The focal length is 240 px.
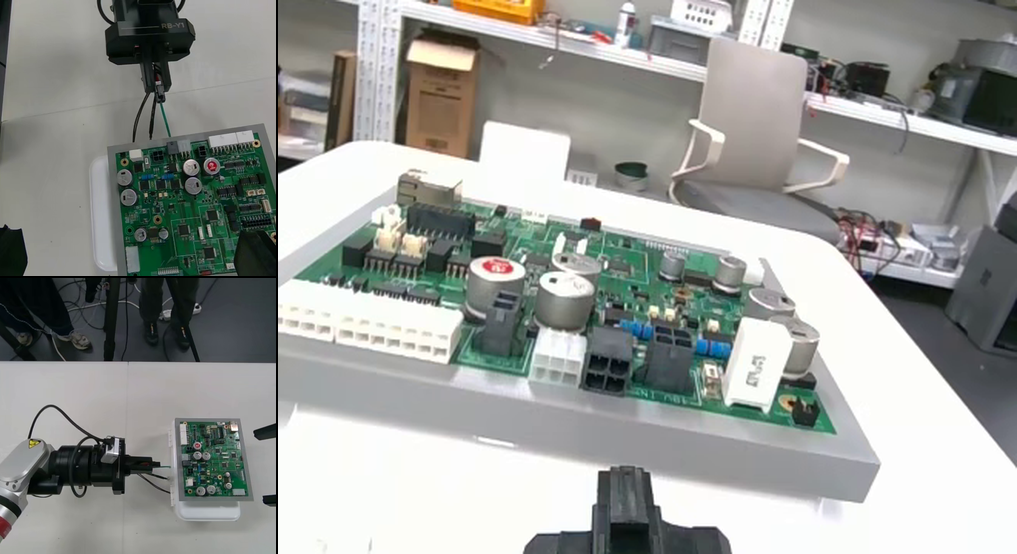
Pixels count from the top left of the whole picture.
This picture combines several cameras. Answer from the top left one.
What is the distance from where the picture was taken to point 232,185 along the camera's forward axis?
0.893 ft

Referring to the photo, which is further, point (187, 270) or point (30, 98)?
point (30, 98)

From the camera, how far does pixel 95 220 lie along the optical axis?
0.367 metres

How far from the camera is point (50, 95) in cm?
50.2

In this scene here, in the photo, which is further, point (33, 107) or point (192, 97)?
point (33, 107)

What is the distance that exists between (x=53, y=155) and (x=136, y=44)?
0.911 ft

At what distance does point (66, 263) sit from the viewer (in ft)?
1.337

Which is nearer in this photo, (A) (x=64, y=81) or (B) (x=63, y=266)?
(B) (x=63, y=266)

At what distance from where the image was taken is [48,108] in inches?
19.42

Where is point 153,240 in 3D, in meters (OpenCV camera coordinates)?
(0.017, 0.110, 0.268)

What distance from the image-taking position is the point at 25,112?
50.0 centimetres

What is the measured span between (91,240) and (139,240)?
0.183 metres

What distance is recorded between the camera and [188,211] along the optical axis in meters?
0.271

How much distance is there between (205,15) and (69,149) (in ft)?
1.323

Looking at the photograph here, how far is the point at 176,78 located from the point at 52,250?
38.5cm

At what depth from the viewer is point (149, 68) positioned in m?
0.297

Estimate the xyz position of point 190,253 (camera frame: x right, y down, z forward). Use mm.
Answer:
(55, 121, 260)
